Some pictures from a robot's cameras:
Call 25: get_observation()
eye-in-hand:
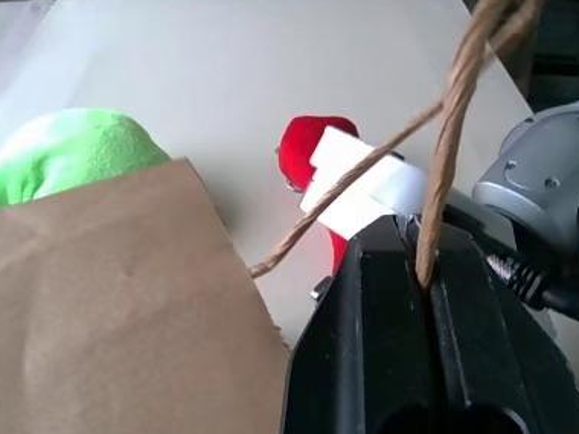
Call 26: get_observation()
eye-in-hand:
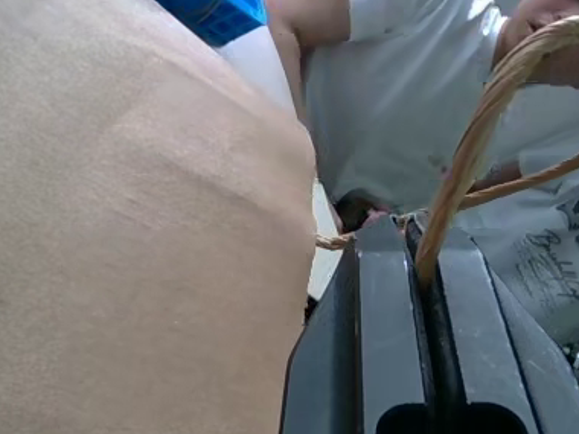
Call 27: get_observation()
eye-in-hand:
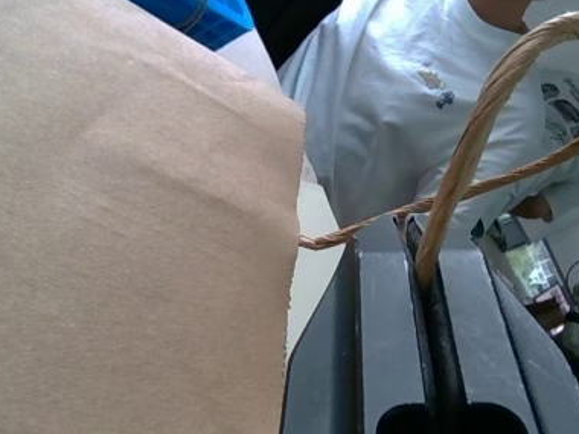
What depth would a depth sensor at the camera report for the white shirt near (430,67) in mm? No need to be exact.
831 millimeters.
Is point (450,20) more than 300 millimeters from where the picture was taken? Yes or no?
Yes.
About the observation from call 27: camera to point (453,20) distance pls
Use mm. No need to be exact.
832 millimeters.
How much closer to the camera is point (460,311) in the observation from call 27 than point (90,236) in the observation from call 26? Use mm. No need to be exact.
99 millimeters.
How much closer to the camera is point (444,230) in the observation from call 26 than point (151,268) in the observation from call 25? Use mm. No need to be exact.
69 millimeters.
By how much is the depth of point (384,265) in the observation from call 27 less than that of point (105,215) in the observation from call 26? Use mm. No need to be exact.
99 millimeters.
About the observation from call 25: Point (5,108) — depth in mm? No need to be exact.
445 millimeters.
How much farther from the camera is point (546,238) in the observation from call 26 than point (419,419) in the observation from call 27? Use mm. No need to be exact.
904 millimeters.
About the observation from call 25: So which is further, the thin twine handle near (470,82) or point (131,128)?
Point (131,128).
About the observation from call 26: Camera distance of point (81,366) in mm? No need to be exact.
149 millimeters.
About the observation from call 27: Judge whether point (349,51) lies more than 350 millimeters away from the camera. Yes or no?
Yes.
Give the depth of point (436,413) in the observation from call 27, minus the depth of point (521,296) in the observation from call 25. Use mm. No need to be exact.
-104 millimeters.
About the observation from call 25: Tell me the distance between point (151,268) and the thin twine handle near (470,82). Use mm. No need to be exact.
96 millimeters.
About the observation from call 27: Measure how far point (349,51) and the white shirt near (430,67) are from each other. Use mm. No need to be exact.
118 millimeters.
